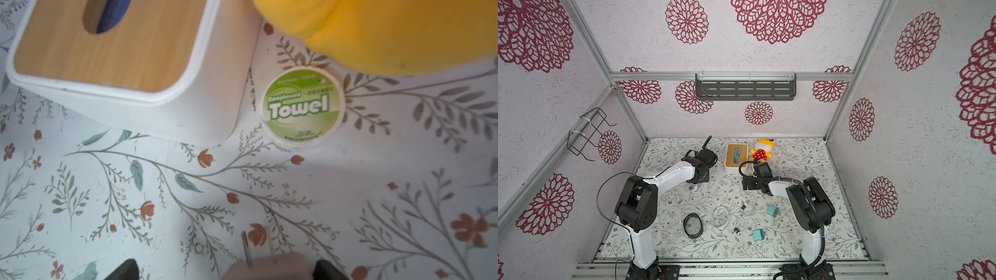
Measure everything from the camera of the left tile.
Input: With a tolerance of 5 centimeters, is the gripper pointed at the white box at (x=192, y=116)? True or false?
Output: false
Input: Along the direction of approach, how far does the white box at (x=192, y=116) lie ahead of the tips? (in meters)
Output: 0.023 meters or so.
